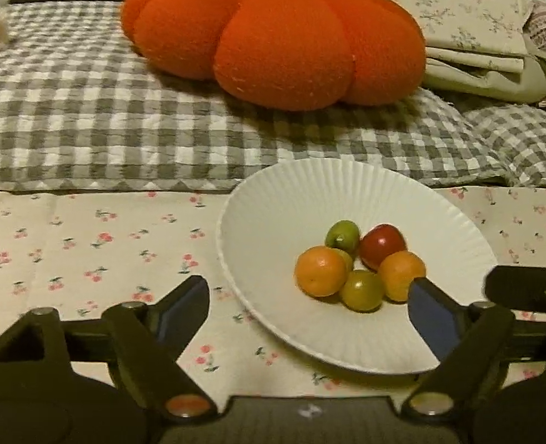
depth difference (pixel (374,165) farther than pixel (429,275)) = 3.4 in.
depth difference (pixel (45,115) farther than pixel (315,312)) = 2.4 in.
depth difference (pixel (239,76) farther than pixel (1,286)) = 3.3 in.
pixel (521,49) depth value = 19.6 in.
